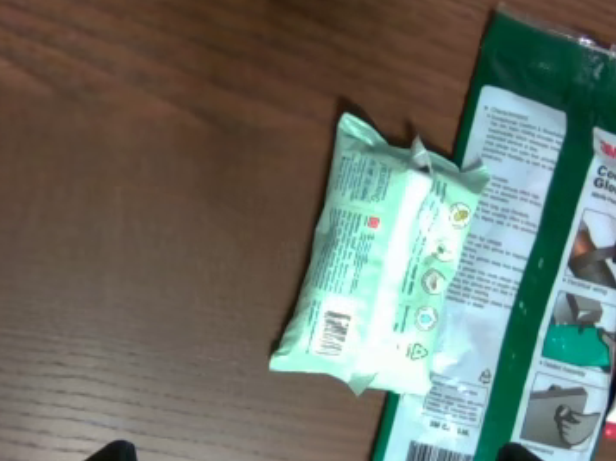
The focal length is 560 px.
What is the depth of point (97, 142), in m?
0.267
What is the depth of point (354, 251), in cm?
27.1
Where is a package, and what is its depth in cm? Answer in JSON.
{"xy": [361, 334], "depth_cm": 27.9}
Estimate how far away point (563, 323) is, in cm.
31.4
